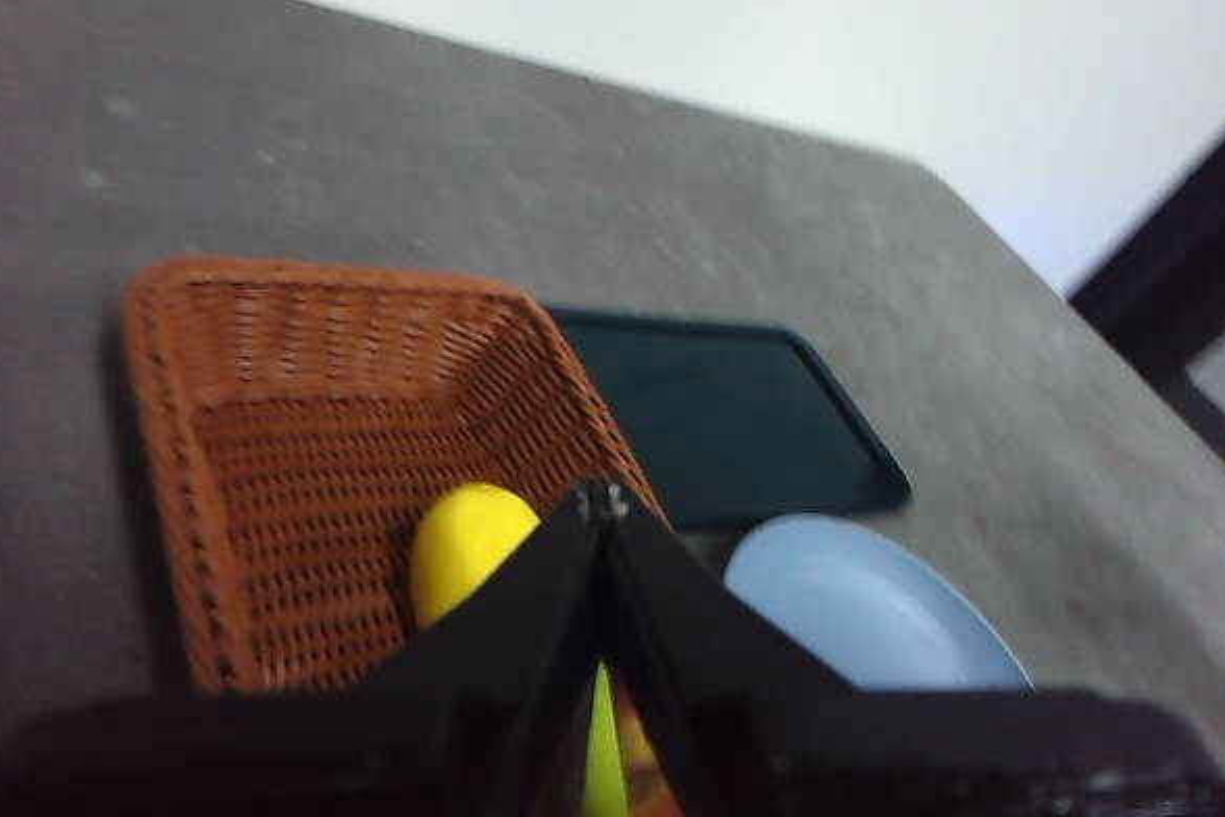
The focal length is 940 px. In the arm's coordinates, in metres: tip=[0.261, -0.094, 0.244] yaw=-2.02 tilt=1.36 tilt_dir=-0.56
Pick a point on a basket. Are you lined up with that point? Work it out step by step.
Basket: pixel (317, 444)
Going straight down, the gripper lands: below the picture
Error right in the picture ≈ -0.031 m
Error up in the picture ≈ 0.214 m
Picture right, in the arm's axes = (cos(yaw), sin(yaw)) = (cos(-2.02), sin(-2.02)) = (-0.434, -0.901)
Picture up, in the arm's axes = (-sin(yaw), cos(yaw)) = (0.901, -0.434)
Move = error right × picture right + error up × picture up = -0.031 × (-0.434, -0.901) + 0.214 × (0.901, -0.434) = (0.206, -0.065) m
Goal = tip + move = (0.261, -0.094) + (0.206, -0.065) = (0.467, -0.159) m
Distance to move = √(0.206² + (-0.065)²) = 0.216 m
Lined up (within 0.02 m)? 0.216 ≥ 0.02, so no
